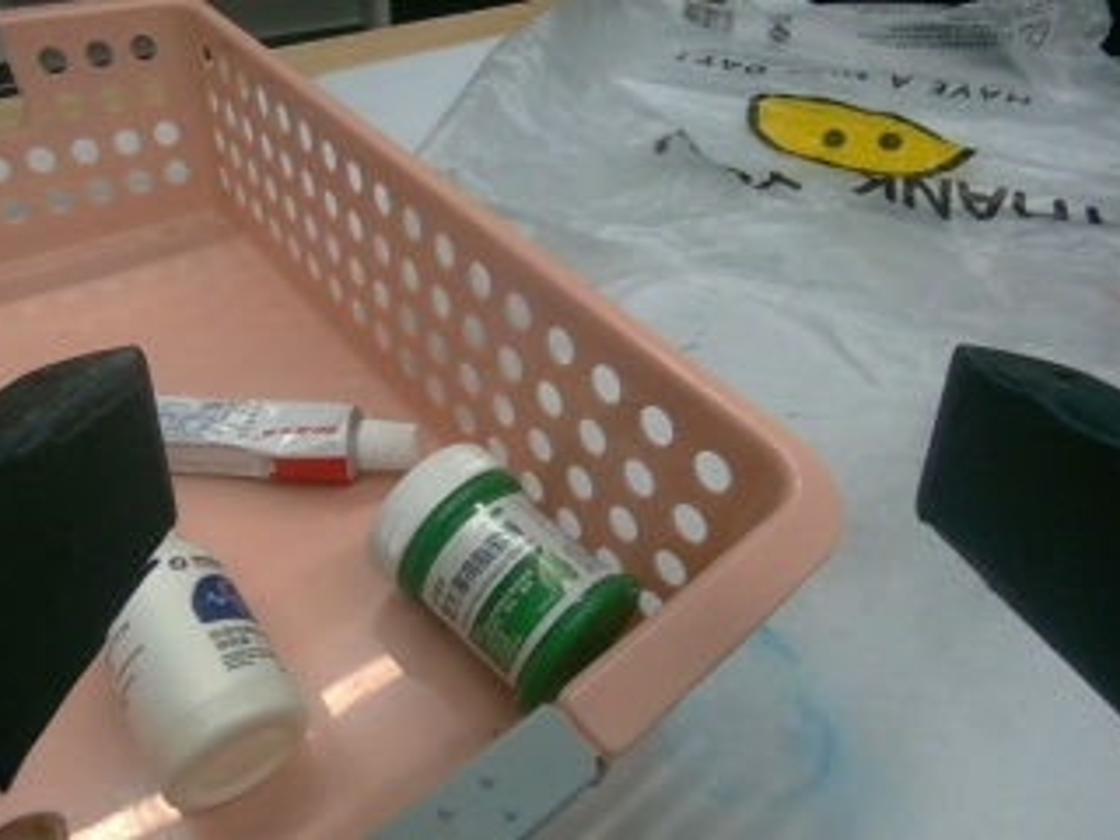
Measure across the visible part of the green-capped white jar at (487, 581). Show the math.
Actual size ≈ 3.3 cm
Endpoints: (446, 624), (548, 519)
Size in pixels = √((548 − 446)² + (624 − 519)²) = 146 px
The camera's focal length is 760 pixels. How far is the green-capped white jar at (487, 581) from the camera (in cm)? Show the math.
Depth = focal length × actual size / size in pixels = 760 × 3.3 / 146 = 17.2 cm
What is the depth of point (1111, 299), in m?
0.326
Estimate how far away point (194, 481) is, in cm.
22.0
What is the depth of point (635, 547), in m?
0.174
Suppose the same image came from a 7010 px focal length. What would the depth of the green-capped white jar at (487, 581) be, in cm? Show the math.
Depth = focal length × actual size / size in pixels = 7010 × 3.3 / 146 = 158.4 cm
